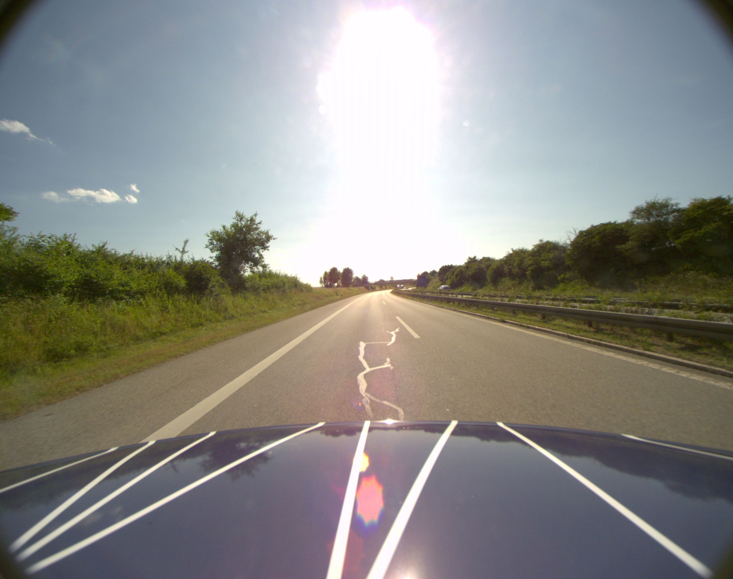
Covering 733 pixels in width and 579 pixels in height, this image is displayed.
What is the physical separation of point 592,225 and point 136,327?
134 ft

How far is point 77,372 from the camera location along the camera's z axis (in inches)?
268

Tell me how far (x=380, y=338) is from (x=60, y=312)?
10251 millimetres

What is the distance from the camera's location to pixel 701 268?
19.0 metres

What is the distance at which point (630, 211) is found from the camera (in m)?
24.9

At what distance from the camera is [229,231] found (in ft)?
71.4

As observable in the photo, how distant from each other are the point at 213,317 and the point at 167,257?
5.26m

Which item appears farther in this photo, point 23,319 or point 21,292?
point 21,292

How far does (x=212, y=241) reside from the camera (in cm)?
2420

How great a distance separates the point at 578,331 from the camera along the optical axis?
7953mm

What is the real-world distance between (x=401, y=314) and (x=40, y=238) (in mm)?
16027

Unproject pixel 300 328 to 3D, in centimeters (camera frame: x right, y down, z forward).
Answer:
(-296, 157, 1130)

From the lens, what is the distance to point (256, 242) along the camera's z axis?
24.8m

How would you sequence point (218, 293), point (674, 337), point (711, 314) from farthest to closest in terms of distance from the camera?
point (218, 293) → point (711, 314) → point (674, 337)

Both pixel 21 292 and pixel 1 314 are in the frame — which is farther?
pixel 21 292

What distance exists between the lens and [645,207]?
22.9 metres

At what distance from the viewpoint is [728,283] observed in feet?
54.8

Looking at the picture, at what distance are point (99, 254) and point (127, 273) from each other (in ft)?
4.26

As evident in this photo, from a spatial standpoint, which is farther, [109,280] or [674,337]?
[109,280]

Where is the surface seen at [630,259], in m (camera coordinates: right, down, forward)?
(25.14, -3.16, 24.63)

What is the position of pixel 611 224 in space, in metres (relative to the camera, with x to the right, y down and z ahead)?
(26.89, -7.43, 28.42)

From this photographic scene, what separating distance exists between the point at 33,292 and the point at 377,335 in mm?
10902

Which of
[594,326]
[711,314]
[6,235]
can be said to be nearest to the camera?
[711,314]
